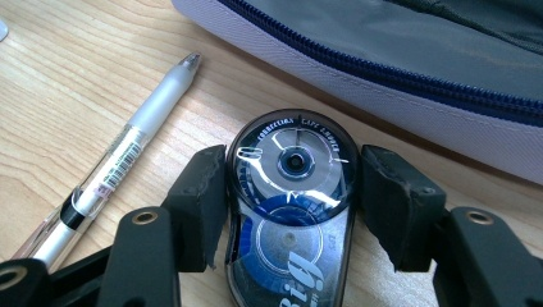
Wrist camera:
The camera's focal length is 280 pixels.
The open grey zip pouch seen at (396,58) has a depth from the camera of 137 millimeters.
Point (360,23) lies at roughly 151 millimeters from the camera.
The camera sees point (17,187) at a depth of 112 millimeters.
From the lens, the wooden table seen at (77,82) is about 142 millimeters away.
